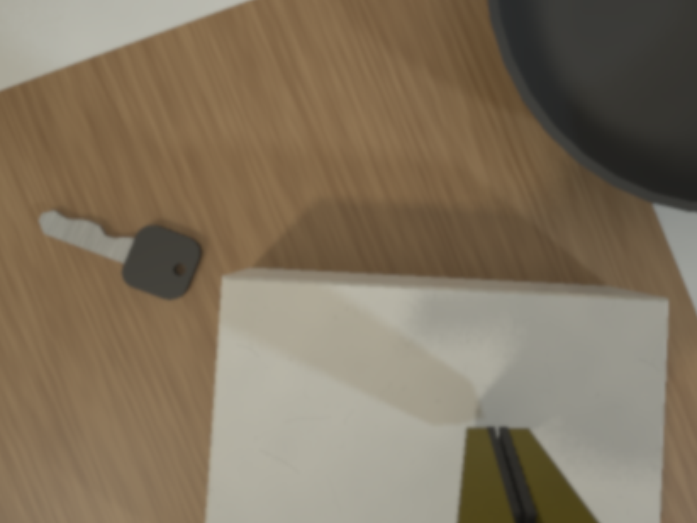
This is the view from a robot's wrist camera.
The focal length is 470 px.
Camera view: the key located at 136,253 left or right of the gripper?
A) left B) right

A)

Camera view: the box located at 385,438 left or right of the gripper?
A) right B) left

B)

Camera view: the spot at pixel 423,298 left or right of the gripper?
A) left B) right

A)

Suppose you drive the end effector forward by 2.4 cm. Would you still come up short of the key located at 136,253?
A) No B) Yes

B)

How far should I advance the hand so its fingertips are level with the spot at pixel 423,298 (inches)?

0.4 in

